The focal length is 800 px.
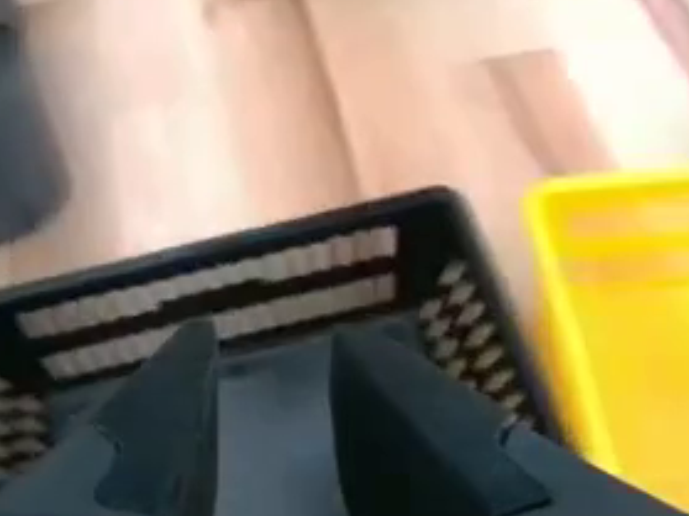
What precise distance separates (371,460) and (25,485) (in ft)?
0.147

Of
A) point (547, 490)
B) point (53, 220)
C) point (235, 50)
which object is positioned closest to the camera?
point (547, 490)

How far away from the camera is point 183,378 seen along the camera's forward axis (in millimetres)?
83

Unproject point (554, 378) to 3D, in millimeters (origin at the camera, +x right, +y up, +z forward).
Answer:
(58, -34, 243)

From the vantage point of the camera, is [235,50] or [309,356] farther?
[235,50]

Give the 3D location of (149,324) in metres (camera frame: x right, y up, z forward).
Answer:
(-0.061, -0.021, 0.244)

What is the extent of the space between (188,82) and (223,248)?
13.0 cm

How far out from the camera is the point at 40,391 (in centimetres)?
25.5

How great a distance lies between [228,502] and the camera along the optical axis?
9.78 inches

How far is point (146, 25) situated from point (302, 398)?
187 millimetres

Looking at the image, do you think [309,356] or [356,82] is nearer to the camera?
[309,356]

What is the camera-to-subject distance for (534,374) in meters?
0.219

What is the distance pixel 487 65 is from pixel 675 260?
10.9 cm

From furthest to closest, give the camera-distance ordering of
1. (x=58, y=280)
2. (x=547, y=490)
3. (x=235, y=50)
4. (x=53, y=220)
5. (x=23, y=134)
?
(x=235, y=50), (x=53, y=220), (x=23, y=134), (x=58, y=280), (x=547, y=490)

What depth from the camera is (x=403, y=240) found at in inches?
9.80

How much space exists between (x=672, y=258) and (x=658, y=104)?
0.260 feet

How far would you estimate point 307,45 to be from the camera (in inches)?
13.42

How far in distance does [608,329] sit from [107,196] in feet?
0.607

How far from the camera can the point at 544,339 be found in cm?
25.2

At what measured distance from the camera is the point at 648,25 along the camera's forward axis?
1.137 ft

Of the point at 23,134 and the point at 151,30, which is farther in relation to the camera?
the point at 151,30

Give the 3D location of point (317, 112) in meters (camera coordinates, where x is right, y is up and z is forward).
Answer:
(-0.012, 0.059, 0.323)

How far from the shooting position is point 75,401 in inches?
10.25
